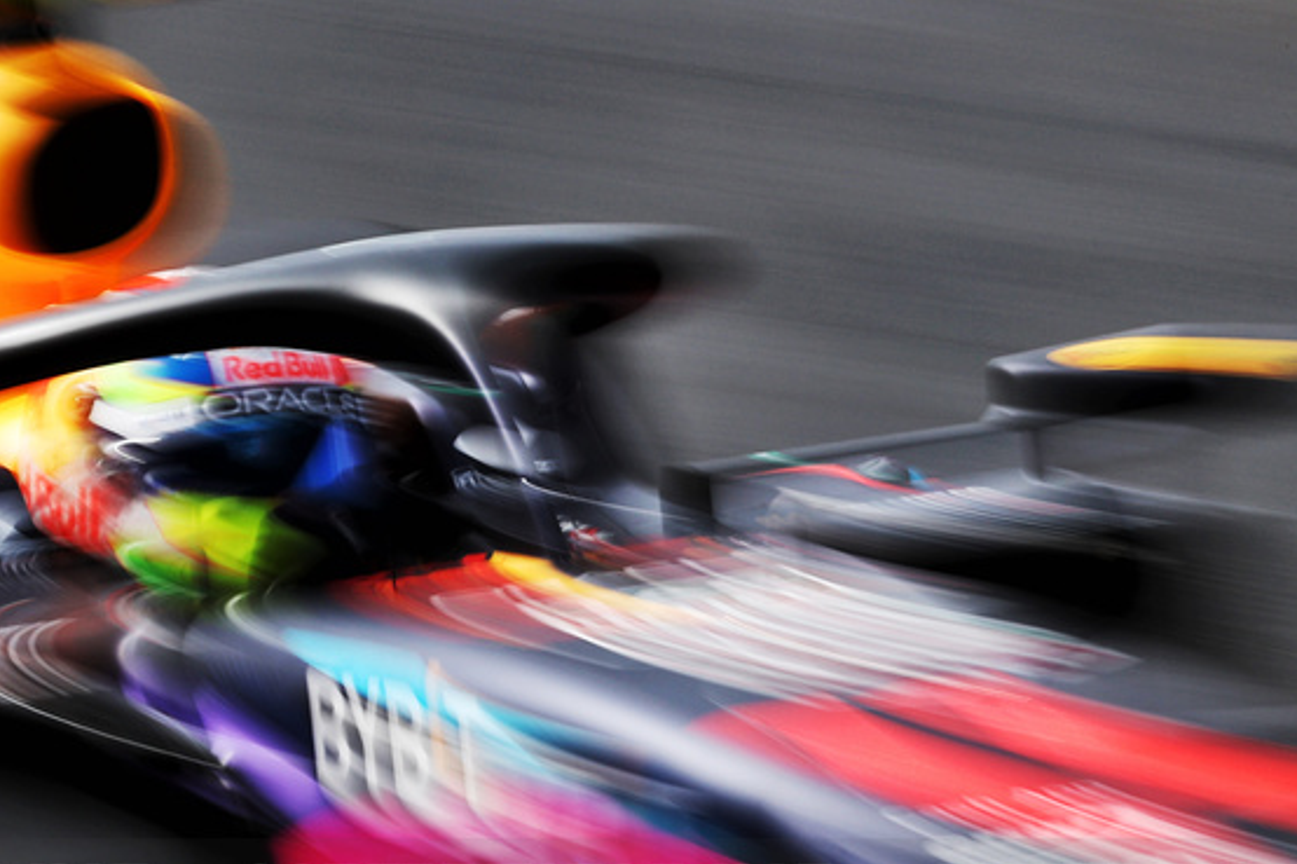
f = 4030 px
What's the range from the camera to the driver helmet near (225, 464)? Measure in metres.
2.479 m
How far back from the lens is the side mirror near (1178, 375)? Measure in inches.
106.6 in
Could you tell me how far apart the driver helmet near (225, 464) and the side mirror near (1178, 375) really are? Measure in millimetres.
651 mm
